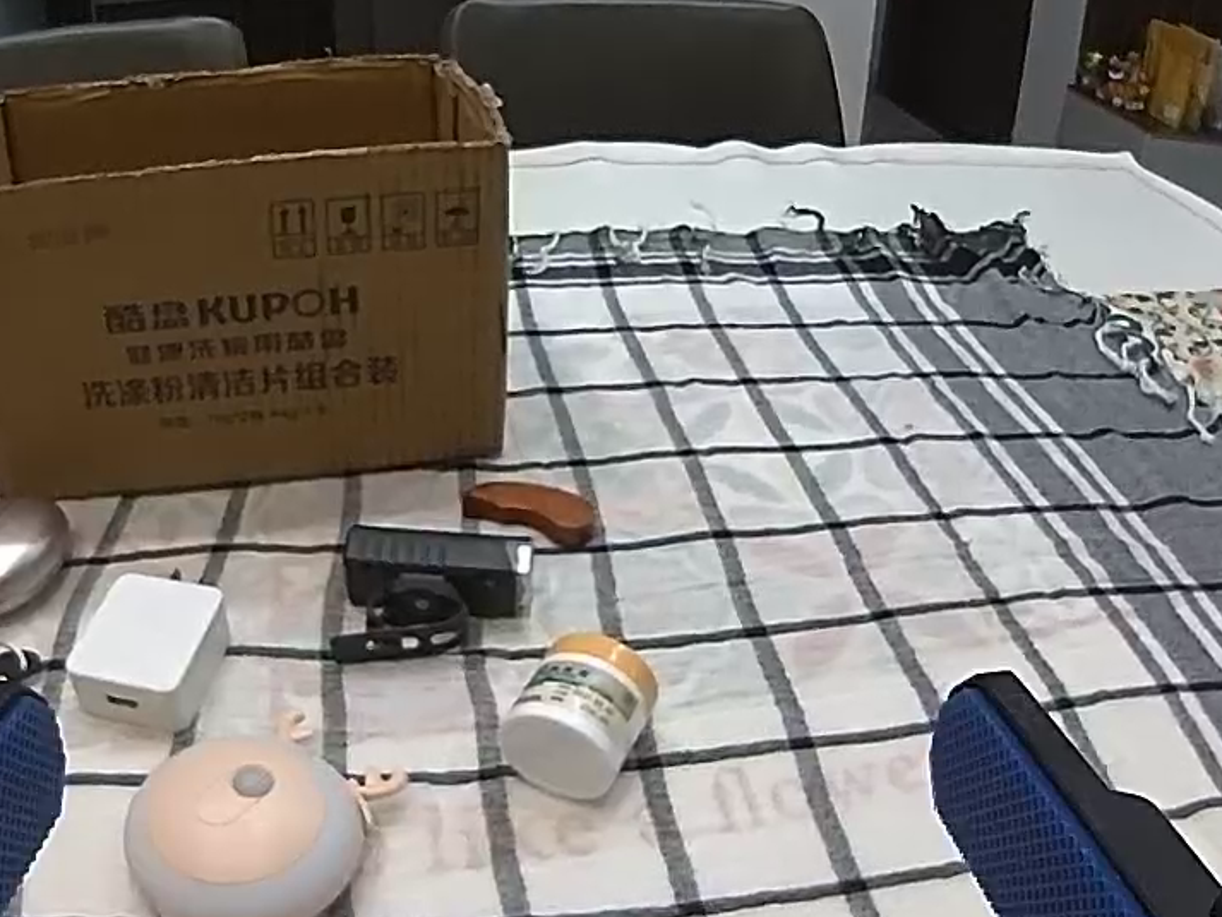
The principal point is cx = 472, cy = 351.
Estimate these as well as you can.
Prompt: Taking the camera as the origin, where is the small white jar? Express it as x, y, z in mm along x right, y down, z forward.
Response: (25, 98, 304)

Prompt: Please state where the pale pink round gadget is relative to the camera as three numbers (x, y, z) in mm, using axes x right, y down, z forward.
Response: (-68, 126, 268)

